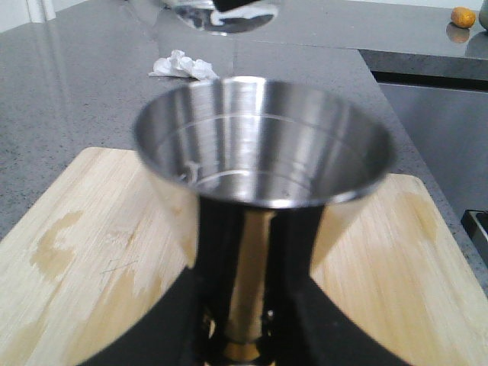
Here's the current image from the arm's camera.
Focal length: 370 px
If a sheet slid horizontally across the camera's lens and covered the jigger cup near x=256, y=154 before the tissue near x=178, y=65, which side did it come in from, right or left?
right
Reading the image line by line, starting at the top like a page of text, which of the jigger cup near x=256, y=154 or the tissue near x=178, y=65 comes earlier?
the tissue
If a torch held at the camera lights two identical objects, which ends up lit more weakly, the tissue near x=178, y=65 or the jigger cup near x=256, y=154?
the tissue
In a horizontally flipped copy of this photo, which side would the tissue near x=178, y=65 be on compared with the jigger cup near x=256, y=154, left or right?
right
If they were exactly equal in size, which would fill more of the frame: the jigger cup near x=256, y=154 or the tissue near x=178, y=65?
the jigger cup
